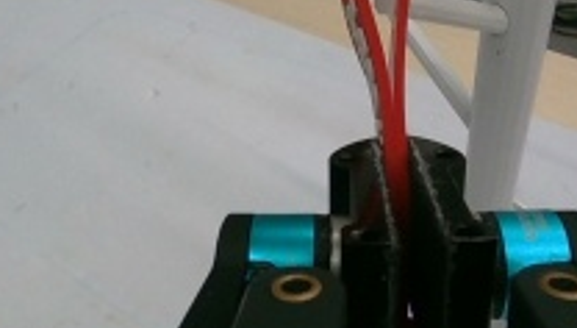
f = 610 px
(1) Is the point at (217, 179) more distant from the camera than 17 cm? Yes or no?
Solution: yes
(2) Not the pixel distance, the real one: how far is the point at (522, 170) from the white peg seen at (445, 9)?
Solution: 17.8 cm
(3) Measure the point at (59, 43) to the point at (217, 179), straight line.
Solution: 18.2 cm
(4) Next: depth of the point at (223, 109) minus depth of the white peg seen at (445, 9).
Solution: 21.5 cm
(5) Estimate how far from the lens the point at (187, 31) is.
Solution: 41.0 cm
(6) Does the point at (539, 104) lie farther from the camera than the point at (522, 170)? Yes or no?
Solution: yes
